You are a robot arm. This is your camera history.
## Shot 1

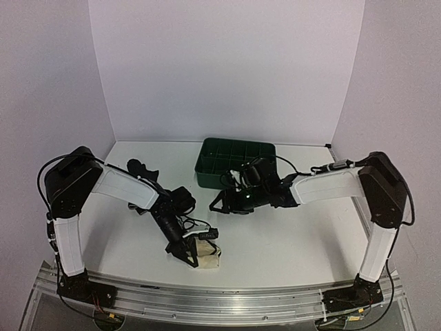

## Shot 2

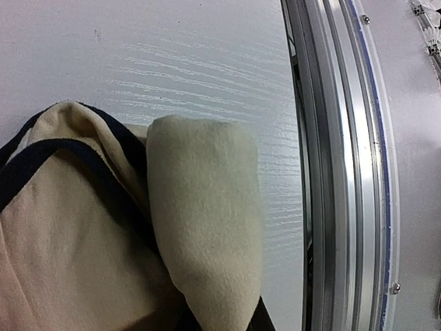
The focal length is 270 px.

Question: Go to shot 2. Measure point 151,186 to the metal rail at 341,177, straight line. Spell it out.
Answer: Twelve centimetres

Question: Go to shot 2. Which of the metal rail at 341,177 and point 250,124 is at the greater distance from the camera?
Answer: The metal rail at 341,177

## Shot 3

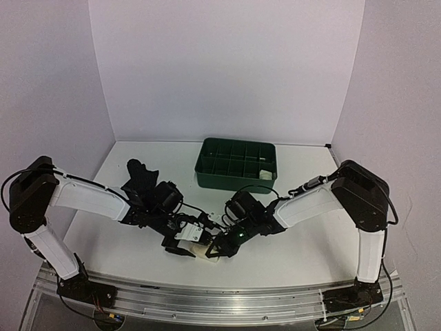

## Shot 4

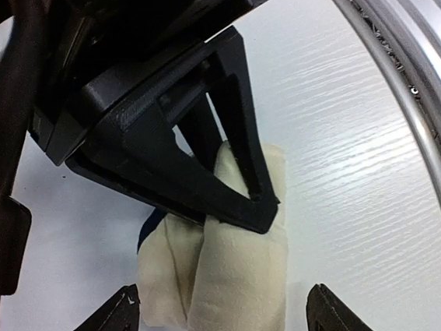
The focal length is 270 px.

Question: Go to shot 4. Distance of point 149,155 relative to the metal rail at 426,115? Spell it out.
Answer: Fifteen centimetres

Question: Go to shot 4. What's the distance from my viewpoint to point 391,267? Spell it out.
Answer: Eleven centimetres

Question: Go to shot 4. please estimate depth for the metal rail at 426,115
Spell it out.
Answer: Twelve centimetres

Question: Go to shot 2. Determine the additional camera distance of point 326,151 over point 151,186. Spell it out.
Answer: Eight centimetres

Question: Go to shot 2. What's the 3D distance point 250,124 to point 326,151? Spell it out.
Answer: Six centimetres

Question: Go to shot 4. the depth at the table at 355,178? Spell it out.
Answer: Thirteen centimetres

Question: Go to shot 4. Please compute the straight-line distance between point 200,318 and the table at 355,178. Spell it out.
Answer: Ten centimetres

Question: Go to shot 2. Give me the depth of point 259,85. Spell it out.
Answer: Thirteen centimetres

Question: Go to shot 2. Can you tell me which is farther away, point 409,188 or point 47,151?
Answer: Point 409,188

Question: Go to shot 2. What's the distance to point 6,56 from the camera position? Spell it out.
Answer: Seven centimetres

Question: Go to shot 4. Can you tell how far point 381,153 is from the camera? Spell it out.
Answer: Twelve centimetres

